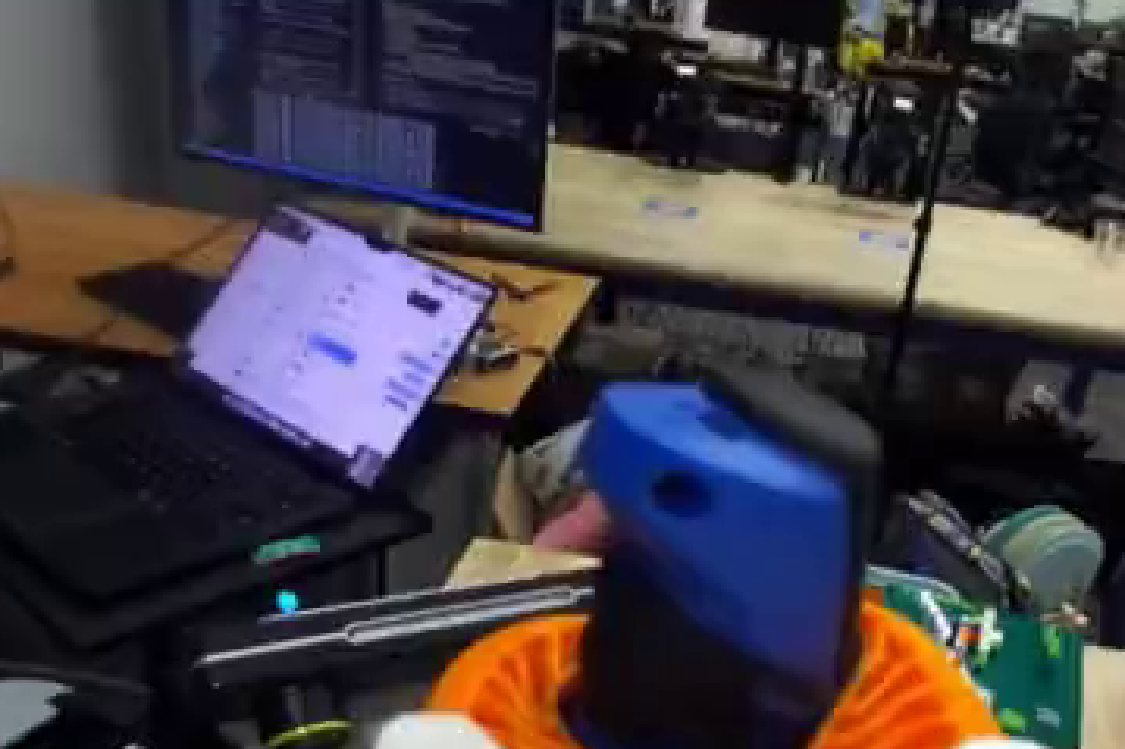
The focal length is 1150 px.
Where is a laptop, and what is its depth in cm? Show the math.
Location: (170, 471)
Edges: (19, 552), (452, 269)
Apparent size = √((452 − 19)² + (552 − 269)²) = 517 px
True size ≈ 41.5 cm
Distance from the camera = focal length × true size ÷ apparent size = 1150 × 41.5 ÷ 517 = 92.3 cm
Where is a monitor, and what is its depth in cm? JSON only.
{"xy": [358, 86], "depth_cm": 150.1}
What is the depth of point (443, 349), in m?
0.993
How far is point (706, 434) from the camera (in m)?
0.116
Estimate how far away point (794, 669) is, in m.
0.116
